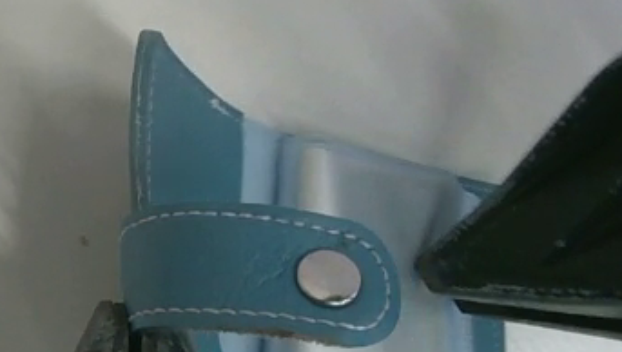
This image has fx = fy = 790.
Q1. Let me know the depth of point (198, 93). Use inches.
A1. approx. 6.5 inches

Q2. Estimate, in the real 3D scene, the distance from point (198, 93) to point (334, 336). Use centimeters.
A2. approx. 7.1 centimeters

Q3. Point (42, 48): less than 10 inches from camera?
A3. yes

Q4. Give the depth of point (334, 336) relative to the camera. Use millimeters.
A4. approx. 114 millimeters

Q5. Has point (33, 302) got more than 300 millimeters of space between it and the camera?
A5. no

